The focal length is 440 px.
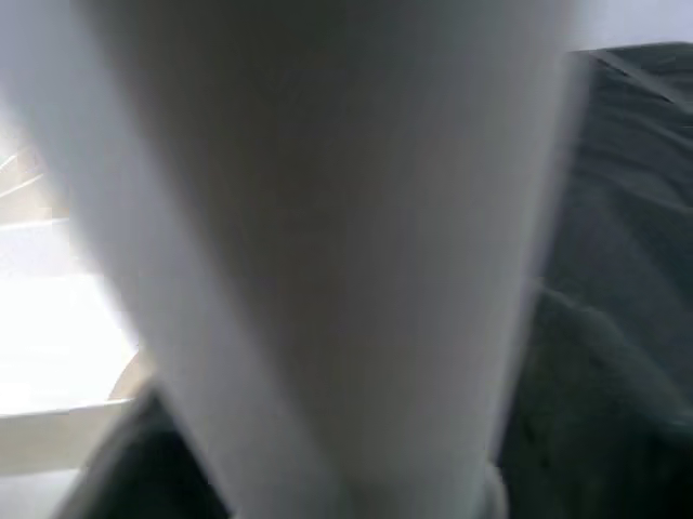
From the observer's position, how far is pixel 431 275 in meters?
0.067

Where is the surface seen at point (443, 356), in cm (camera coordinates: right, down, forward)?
(1.7, 1.8, 7.7)

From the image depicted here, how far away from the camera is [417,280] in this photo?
6.6 centimetres

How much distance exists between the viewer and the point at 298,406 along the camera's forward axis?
0.256ft

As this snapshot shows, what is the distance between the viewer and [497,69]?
80mm

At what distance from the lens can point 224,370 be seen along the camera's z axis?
0.254 ft

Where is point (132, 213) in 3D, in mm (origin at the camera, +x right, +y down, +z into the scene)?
(-42, -8, 85)

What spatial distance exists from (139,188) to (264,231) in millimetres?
22

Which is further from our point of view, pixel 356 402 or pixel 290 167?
pixel 356 402

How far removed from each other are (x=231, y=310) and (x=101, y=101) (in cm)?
4.8

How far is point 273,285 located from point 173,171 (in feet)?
0.069

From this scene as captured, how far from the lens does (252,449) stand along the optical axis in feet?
0.275

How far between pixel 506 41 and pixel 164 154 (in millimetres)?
66

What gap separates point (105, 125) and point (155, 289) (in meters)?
0.032

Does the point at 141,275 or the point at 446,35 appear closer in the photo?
the point at 446,35

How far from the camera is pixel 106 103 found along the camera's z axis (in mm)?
80

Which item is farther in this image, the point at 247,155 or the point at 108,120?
the point at 108,120

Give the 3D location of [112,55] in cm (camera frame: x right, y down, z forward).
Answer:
(-3.9, -3.3, 7.3)

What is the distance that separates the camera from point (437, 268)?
68mm

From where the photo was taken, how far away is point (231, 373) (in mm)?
77

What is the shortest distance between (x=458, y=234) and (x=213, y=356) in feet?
0.158
